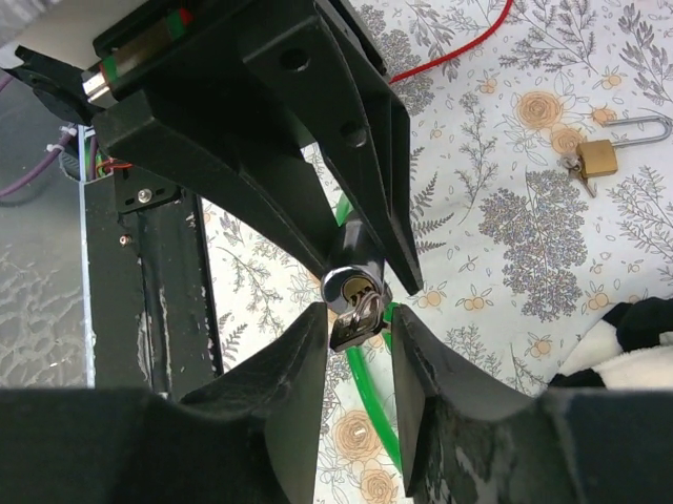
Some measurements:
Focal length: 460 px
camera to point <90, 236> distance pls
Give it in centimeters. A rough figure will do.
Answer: Around 48 cm.
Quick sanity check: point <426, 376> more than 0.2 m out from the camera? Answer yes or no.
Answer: No.
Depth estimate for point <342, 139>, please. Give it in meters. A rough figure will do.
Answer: Around 0.14 m.
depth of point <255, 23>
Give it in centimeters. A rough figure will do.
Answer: Around 11 cm.
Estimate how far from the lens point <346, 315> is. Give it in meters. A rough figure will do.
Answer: Around 0.15 m.
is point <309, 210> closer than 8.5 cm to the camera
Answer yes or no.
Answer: No.
